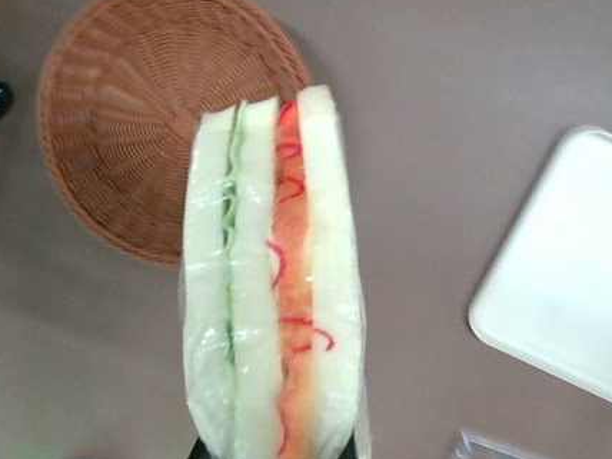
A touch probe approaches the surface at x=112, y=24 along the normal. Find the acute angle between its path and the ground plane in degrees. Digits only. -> 49
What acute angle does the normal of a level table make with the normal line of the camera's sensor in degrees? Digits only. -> 14
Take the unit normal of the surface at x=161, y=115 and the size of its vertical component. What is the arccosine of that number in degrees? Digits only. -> 2
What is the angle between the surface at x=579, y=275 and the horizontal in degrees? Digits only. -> 0
